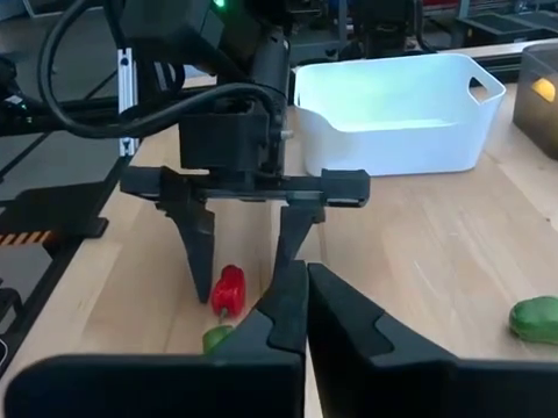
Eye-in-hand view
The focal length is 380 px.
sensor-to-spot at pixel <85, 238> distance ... 36.4 centimeters
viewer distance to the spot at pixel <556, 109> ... 37.4 centimeters
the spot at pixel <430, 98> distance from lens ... 46.8 centimeters
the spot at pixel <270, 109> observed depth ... 24.6 centimeters
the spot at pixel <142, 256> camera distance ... 33.5 centimeters
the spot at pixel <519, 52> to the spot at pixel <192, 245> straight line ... 60.9 centimeters
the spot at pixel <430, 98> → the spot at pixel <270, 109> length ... 30.2 centimeters
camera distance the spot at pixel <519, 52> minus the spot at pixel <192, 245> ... 32.1 centimeters
